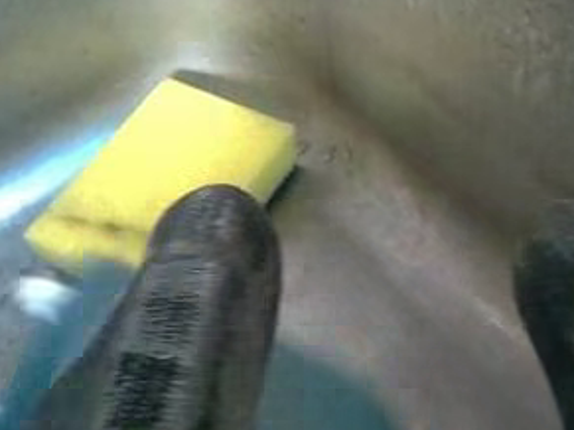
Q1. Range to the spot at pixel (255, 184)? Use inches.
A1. 12.3 inches

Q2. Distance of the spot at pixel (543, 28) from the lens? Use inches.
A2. 8.1 inches

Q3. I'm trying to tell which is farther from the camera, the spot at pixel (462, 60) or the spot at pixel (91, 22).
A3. the spot at pixel (91, 22)

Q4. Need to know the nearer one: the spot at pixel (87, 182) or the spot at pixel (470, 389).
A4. the spot at pixel (470, 389)

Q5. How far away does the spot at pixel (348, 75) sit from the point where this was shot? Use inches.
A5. 12.1 inches

